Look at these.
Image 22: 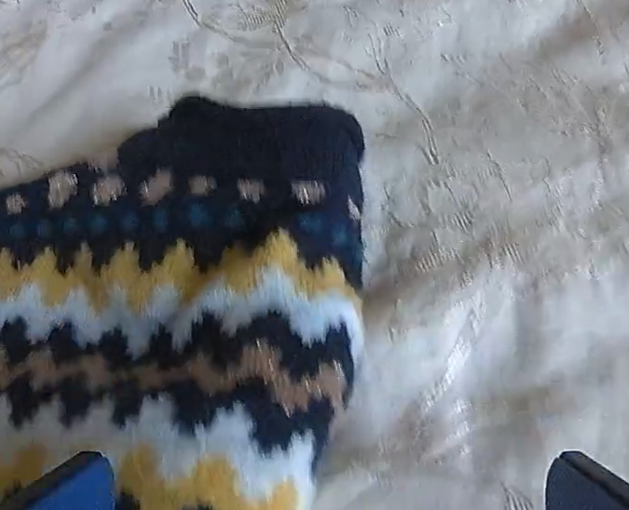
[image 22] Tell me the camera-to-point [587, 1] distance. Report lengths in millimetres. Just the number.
293
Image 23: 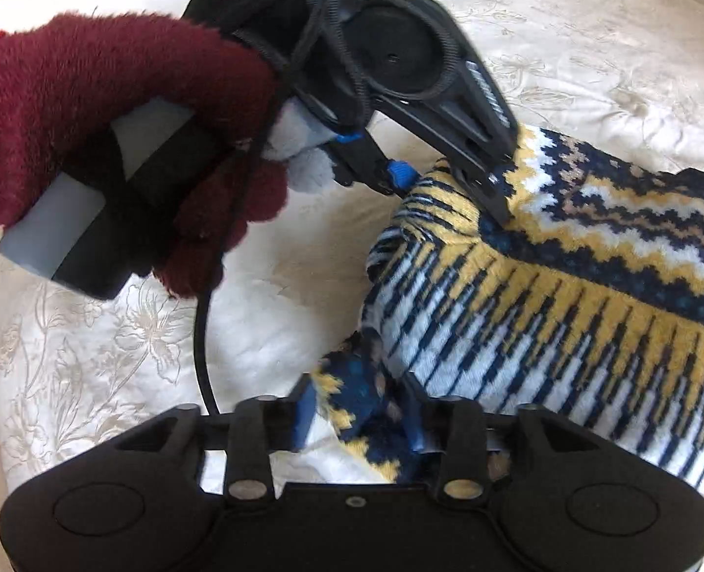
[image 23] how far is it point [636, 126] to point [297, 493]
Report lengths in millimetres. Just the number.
436
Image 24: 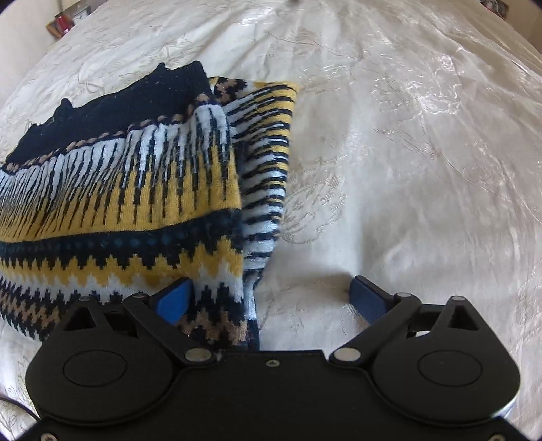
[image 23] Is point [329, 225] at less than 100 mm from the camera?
no
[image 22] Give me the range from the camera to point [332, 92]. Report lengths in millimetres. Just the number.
286
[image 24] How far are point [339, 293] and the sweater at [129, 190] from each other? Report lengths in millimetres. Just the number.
155
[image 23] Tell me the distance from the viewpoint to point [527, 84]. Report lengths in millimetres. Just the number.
331
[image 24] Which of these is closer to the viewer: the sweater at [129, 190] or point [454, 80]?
sweater at [129, 190]
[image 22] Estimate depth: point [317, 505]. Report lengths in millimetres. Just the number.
192
